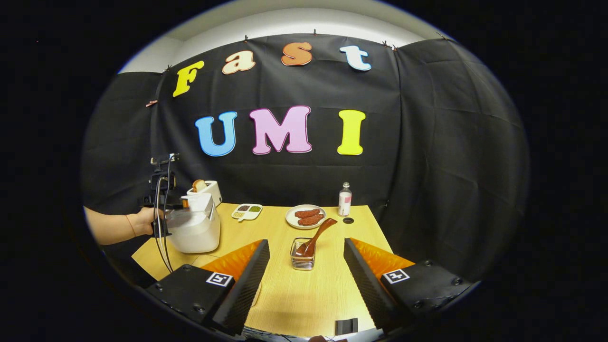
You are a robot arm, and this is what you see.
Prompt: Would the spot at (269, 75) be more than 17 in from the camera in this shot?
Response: Yes

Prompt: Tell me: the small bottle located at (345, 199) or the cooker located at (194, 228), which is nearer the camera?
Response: cooker

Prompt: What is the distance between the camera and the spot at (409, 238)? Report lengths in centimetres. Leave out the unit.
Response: 72.7

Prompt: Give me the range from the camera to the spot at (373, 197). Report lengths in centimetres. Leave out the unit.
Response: 95.2

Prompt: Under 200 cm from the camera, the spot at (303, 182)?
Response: Yes

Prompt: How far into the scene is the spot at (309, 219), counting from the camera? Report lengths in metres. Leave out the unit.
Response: 0.702

